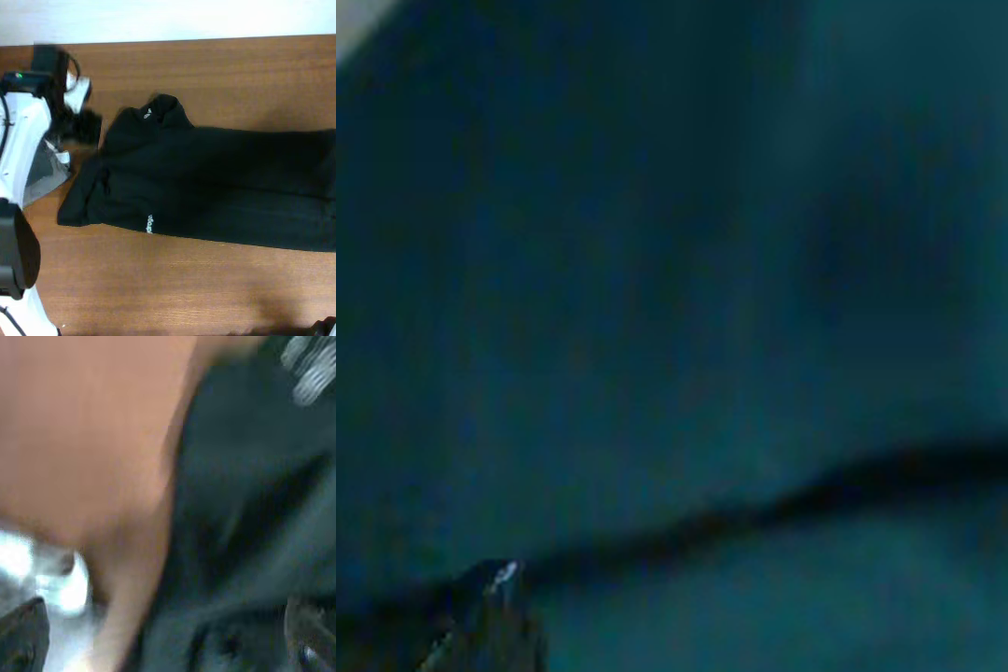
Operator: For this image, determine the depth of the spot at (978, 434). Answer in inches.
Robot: 7.5 in.
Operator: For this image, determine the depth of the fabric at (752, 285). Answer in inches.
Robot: 8.7 in.
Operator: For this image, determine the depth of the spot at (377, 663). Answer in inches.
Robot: 3.0 in.
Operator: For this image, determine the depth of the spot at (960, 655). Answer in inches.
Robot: 7.8 in.
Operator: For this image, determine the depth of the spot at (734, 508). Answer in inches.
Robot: 9.1 in.
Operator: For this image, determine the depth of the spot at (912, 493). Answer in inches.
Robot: 7.9 in.
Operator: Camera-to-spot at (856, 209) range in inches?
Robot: 7.9 in.
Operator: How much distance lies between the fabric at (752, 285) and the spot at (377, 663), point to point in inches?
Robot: 6.0 in.
